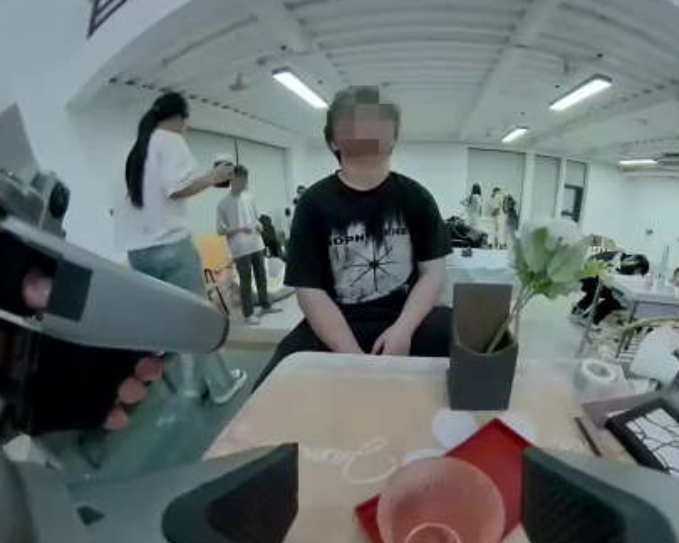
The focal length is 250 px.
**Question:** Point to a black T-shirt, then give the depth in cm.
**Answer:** (368,263), 72 centimeters

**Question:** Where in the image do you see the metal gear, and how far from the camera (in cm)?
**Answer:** Not in the image

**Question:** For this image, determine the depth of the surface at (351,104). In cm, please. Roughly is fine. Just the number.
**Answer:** 64

